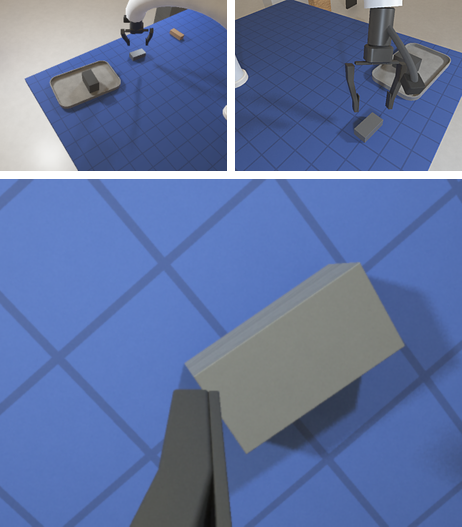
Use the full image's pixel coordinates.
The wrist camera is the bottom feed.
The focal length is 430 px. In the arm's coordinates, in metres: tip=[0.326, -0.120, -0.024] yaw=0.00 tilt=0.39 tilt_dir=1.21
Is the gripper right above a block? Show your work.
Block: at (296, 352)
Going straight down, the gripper lands at: (283, 371)
Error right in the image ~ 0.005 m
Error up in the image ~ 0.007 m
Image right, in the arm's axes = (cos(yaw), sin(yaw)) = (cos(0.00), sin(0.00)) = (1.000, 0.000)
Image up, in the arm's axes = (-sin(yaw), cos(yaw)) = (0.000, 1.000)
Move = error right * image right + error up * image up = 0.005 * (1.000, 0.000) + 0.007 * (0.000, 1.000) = (0.005, 0.007) m
Target = tip + move = (0.326, -0.120) + (0.005, 0.007) = (0.331, -0.113) m
Distance to move = sqrt(0.005**2 + 0.007**2) = 0.009 m
Lined up (within 0.02 m)? 0.009 < 0.02, so yes
